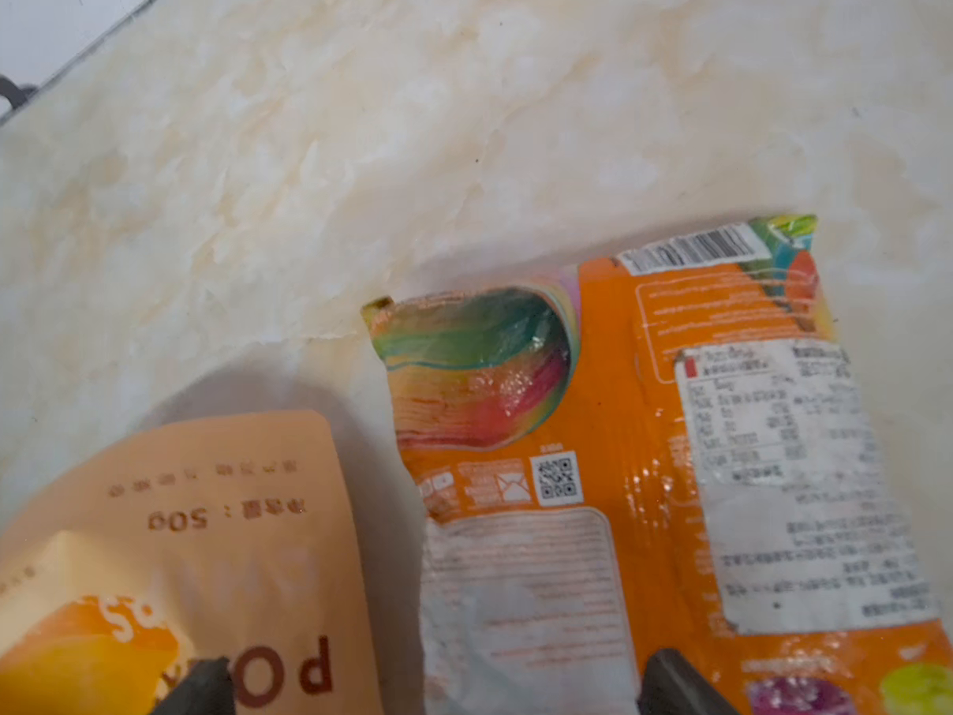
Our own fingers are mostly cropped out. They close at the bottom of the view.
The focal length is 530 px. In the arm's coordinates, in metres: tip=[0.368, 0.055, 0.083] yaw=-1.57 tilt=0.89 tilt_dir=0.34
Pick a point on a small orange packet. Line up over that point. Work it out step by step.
Small orange packet: at (644, 504)
Going straight down, the gripper lands at: (479, 662)
Gap right in the image ≈ 0.039 m
Gap up in the image ≈ 0.031 m
Image right, in the arm's axes = (cos(yaw), sin(yaw)) = (cos(-1.57), sin(-1.57)) = (0.001, -1.000)
Image up, in the arm's axes = (-sin(yaw), cos(yaw)) = (1.000, 0.001)
Move = gap right × image right + gap up × image up = 0.039 × (0.001, -1.000) + 0.031 × (1.000, 0.001) = (0.031, -0.039) m
Goal = tip + move = (0.368, 0.055) + (0.031, -0.039) = (0.399, 0.016) m
Distance to move = √(0.031² + (-0.039)²) = 0.050 m
Lined up already (within 0.02 m)? 0.050 ≥ 0.02, so no
